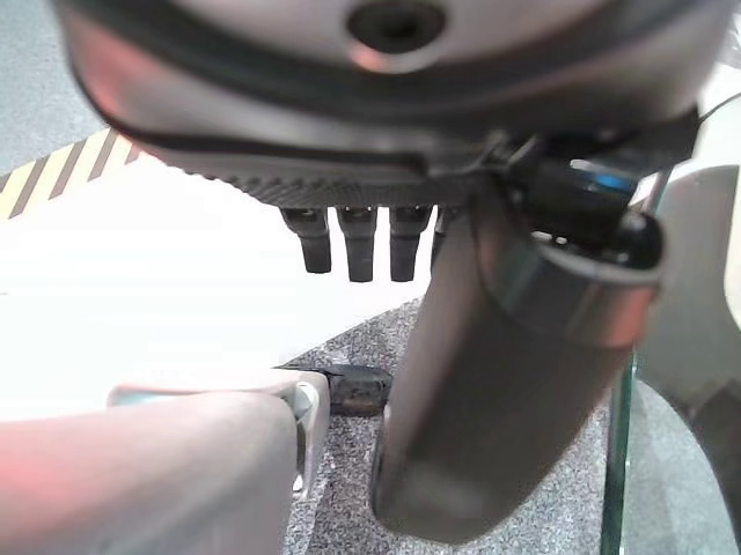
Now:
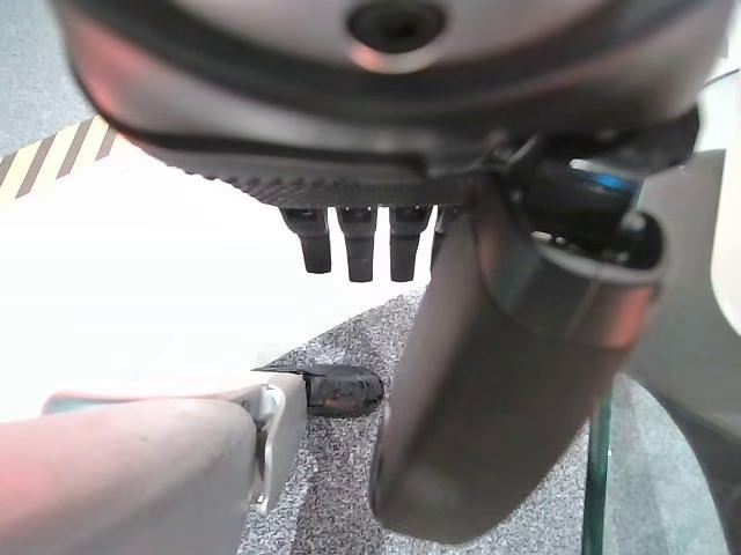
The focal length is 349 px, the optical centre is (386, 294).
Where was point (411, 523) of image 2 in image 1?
on the gripper
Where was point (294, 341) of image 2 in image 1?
[312, 342]
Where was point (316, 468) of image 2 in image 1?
[333, 465]
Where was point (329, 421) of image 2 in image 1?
[346, 419]
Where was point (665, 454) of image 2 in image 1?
[676, 460]
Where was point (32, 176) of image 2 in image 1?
[65, 177]
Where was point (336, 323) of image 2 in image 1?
[353, 324]
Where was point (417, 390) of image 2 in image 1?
on the gripper
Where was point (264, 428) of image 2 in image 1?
[299, 422]
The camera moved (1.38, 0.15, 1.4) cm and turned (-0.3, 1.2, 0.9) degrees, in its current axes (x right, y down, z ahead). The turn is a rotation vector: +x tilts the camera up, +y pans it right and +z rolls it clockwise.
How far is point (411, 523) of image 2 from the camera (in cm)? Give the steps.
Match in image 1: it moves with the camera, so can't triangulate
Depth by eye ≈ 8.5 cm
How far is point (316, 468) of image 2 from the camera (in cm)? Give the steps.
Match in image 1: (333, 465)
Lens distortion: small
Without the rotation = (333, 465) rotated by (0.3, -1.2, -0.9) degrees = (328, 464)
Parallax in x = 328 - 316 = 12 px
Pixels from centre = 328 - 386 = -58 px
Depth = (focal length × move right - pixels from centre × move ahead) / parallax = (349 × 1.38 - (-58) × 1.4) / 12 = (481.62 - (-81.2)) / 12 = 562.82 / 12 = 46.9 cm
